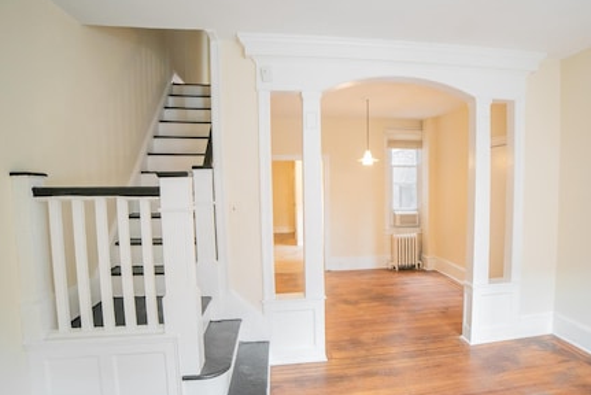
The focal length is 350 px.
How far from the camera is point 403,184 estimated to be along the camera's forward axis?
6.70 meters

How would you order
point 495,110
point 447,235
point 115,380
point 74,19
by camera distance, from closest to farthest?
1. point 115,380
2. point 74,19
3. point 495,110
4. point 447,235

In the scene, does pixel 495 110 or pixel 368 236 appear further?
pixel 368 236

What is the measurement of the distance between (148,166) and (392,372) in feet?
10.3

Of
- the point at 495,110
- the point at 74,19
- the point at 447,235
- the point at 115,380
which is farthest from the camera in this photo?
the point at 447,235

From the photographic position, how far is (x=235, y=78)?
312cm

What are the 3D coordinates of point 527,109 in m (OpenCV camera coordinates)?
(2.31, -0.87, 3.21)

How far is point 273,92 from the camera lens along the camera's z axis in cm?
318

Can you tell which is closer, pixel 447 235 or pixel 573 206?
pixel 573 206

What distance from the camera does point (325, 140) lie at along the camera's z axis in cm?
659

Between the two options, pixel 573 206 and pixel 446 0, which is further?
pixel 573 206

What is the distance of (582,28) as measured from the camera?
254cm

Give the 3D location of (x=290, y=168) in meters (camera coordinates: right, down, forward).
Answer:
(-0.06, -0.91, 11.69)

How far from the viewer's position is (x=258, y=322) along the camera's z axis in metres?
3.12

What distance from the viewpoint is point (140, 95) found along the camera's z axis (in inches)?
155

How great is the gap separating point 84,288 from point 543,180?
155 inches

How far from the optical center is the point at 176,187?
7.17 feet

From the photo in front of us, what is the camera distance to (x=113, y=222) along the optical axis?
3364mm

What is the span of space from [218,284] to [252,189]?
853 mm

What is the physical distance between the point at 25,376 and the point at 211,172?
1668 mm

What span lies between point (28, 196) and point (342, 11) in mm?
2281

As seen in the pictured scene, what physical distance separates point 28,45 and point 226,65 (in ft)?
4.07

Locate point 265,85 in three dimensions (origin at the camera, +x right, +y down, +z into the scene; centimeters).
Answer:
(-22, -92, 308)
